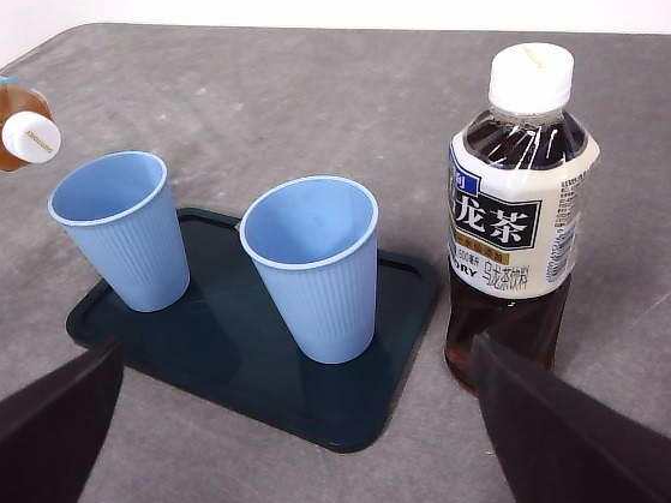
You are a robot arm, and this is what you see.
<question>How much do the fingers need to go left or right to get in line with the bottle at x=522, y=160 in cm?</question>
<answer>9.0 centimeters right, roughly.</answer>
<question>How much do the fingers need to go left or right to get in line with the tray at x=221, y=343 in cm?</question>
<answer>5.5 centimeters left, roughly.</answer>
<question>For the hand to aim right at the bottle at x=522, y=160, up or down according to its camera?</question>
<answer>The answer is up.</answer>
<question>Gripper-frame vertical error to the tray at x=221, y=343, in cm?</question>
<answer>Shift 15.0 centimeters down.</answer>
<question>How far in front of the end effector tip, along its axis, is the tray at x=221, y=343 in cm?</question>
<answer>About 23.0 centimeters along the axis.</answer>
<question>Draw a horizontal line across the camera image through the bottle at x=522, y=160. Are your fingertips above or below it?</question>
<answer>The fingertips appear below the bottle at x=522, y=160 in the camera image.</answer>
